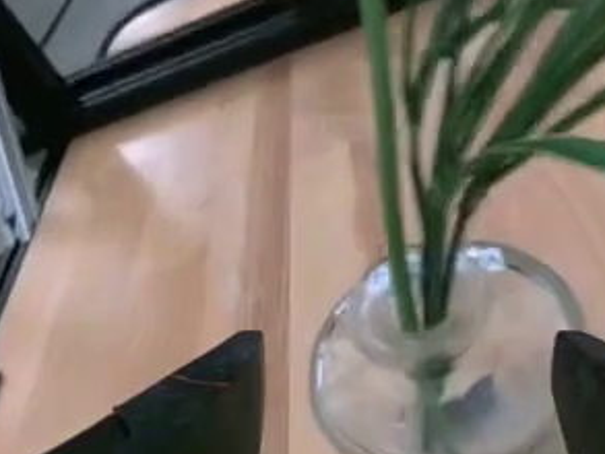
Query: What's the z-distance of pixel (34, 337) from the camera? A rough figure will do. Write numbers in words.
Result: thirty-seven centimetres
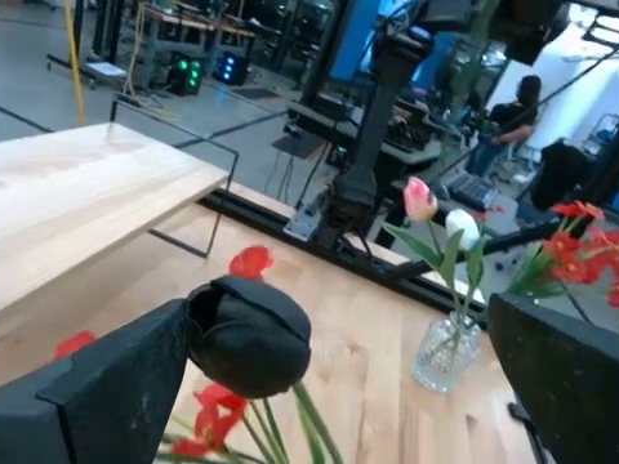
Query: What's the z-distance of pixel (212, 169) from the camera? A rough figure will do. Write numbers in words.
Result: fifty-nine centimetres
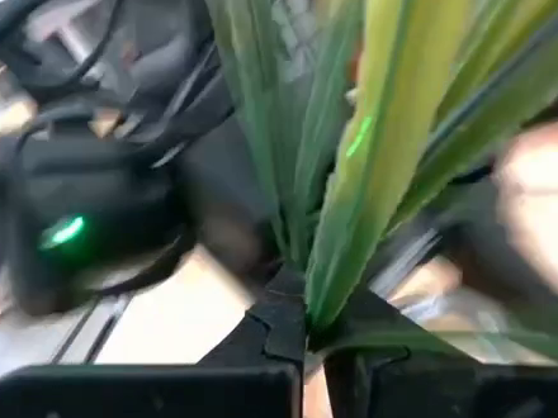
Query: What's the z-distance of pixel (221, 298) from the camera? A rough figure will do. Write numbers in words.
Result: thirty-four centimetres
